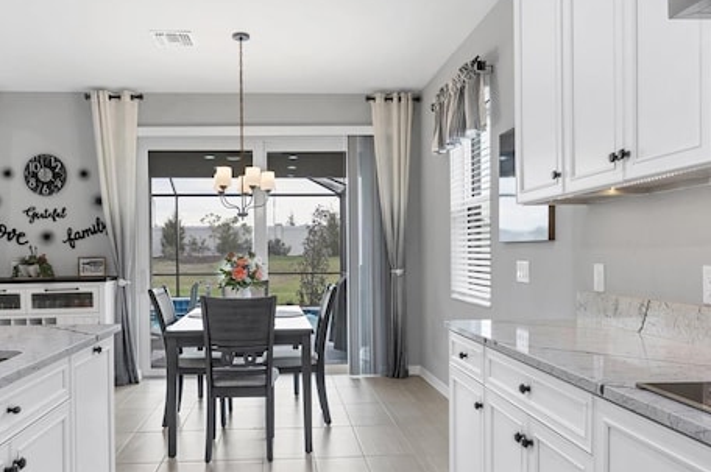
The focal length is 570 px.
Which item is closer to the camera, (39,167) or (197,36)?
(197,36)

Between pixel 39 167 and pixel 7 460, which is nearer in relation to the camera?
pixel 7 460

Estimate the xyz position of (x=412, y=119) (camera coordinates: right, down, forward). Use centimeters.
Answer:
(53, -111, 553)

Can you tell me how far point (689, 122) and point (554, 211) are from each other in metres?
1.47

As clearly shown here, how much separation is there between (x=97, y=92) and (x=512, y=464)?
4.81 metres

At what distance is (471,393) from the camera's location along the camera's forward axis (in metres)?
2.22

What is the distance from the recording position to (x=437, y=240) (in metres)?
5.01

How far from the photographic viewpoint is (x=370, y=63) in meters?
4.71

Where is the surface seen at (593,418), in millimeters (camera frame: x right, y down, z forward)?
(560, 434, 1379)

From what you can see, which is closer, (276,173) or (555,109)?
(555,109)

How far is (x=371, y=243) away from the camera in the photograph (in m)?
5.45

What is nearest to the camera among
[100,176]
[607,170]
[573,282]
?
[607,170]

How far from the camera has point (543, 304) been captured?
10.2ft

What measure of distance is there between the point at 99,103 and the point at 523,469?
4.82 metres

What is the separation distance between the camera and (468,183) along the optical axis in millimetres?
4330

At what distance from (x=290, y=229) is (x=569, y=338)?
3894 millimetres

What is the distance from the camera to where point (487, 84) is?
3.75m

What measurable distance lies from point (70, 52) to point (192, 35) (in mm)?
1058

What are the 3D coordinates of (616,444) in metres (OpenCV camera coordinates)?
(0.57, 0.46, 1.29)

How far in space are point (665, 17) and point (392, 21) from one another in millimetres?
2534

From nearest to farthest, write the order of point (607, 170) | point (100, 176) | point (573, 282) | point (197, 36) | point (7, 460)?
point (7, 460) → point (607, 170) → point (573, 282) → point (197, 36) → point (100, 176)

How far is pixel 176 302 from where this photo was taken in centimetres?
547

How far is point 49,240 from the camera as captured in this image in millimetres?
5163
